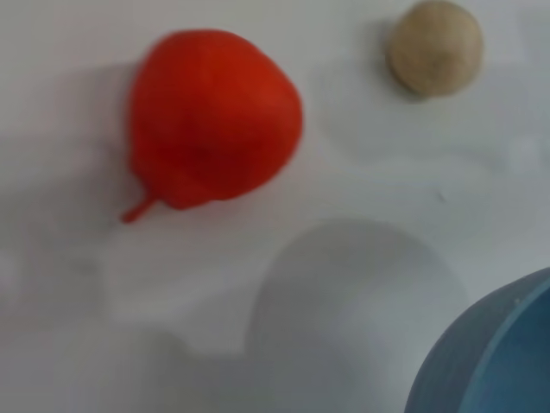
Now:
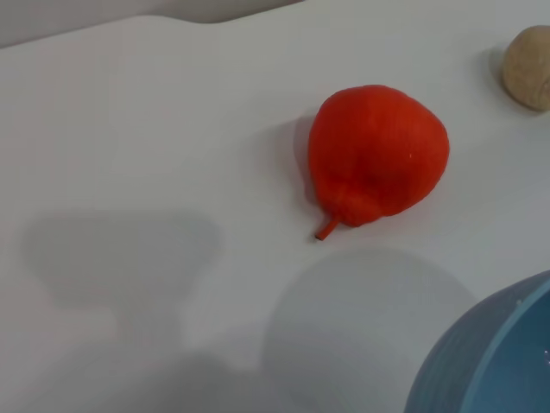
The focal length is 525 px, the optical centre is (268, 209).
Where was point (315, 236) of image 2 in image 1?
[121, 217]
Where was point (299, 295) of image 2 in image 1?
[88, 294]
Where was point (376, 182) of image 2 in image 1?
[208, 157]
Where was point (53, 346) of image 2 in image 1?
out of view
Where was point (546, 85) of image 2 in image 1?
[432, 69]
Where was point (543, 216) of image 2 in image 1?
[408, 219]
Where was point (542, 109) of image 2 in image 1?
[426, 94]
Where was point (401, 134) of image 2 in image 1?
[240, 98]
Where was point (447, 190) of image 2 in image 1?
[305, 177]
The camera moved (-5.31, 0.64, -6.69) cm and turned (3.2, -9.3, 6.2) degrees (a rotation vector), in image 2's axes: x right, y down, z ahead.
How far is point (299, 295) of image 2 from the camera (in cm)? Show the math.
In image 1: (88, 294)
Lens distortion: small
Without the rotation = (88, 294) rotated by (-3.2, 9.3, -6.2) degrees = (189, 334)
Disparity in x = 189 - 299 = -110 px
Pixels from centre = 189 - 268 = -79 px
Depth = (focal length · move right - pixels from centre · move ahead) / disparity = (525 · (-5.31) - (-79) · (-6.69)) / (-110) = (-2787.75 - 528.51) / (-110) = -3316.26 / (-110) = 30.1 cm
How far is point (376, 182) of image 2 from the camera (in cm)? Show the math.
In image 1: (208, 157)
Lens distortion: small
Without the rotation = (208, 157) rotated by (-3.2, 9.3, -6.2) degrees = (290, 189)
Disparity in x = 290 - 376 = -86 px
Pixels from centre = 290 - 268 = 22 px
Depth = (focal length · move right - pixels from centre · move ahead) / disparity = (525 · (-5.31) - 22 · (-6.69)) / (-86) = (-2787.75 - (-147.18)) / (-86) = -2640.57 / (-86) = 30.7 cm
